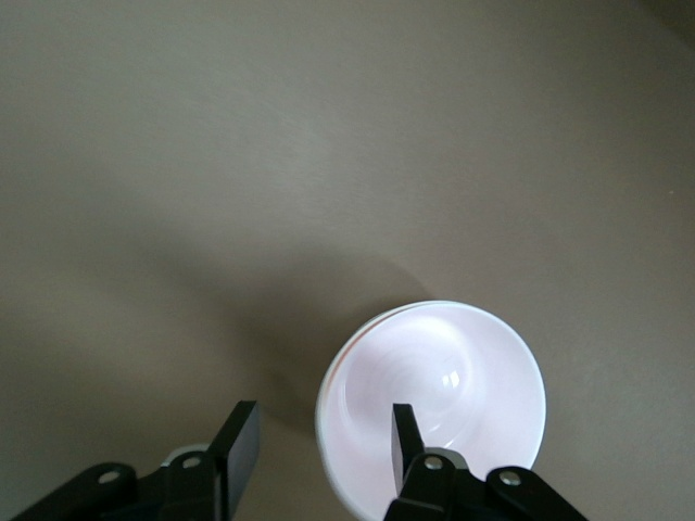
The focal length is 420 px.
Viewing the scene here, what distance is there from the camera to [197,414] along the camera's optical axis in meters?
0.25

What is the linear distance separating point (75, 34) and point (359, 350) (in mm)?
228

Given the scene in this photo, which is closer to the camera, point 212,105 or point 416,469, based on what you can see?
point 416,469

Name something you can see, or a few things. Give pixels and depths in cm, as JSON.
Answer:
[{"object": "bowl", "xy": [455, 380], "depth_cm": 24.9}]

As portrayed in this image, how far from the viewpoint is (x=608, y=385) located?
0.896 ft

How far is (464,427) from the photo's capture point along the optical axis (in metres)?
0.25

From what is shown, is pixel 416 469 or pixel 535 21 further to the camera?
pixel 535 21

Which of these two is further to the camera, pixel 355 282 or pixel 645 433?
pixel 645 433

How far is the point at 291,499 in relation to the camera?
0.27 meters

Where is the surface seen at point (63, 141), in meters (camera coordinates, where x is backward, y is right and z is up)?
(-0.226, -0.156, 0.067)

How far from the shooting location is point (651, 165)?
0.26 m

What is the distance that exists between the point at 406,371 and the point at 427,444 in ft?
0.16

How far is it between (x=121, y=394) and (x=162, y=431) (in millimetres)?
33

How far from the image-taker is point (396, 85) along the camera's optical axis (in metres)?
0.24

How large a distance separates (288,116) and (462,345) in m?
0.16

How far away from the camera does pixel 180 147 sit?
232 millimetres

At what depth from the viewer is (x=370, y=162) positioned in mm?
243

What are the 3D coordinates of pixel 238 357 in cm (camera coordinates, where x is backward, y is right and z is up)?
(-24.9, -6.7, -5.5)
